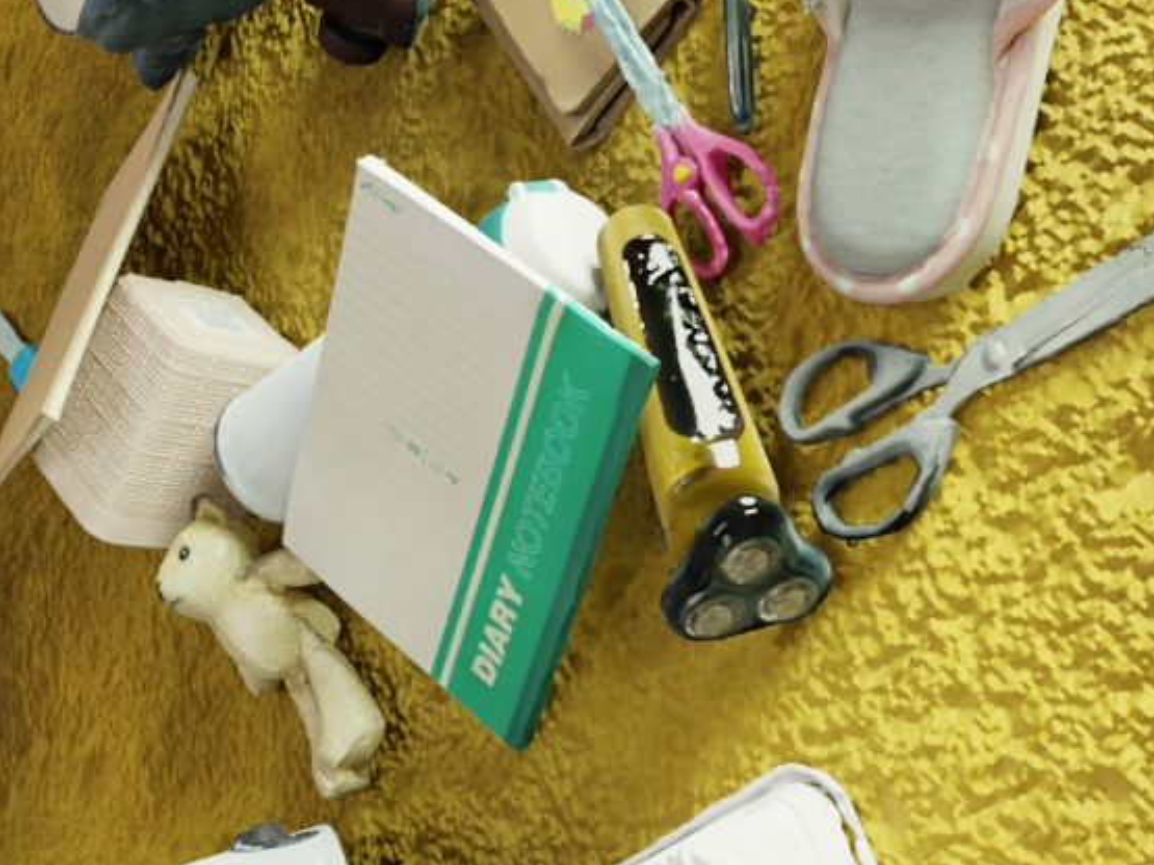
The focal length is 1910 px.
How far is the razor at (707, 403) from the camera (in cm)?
70.0
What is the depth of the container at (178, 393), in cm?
95.3
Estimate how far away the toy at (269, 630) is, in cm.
88.4
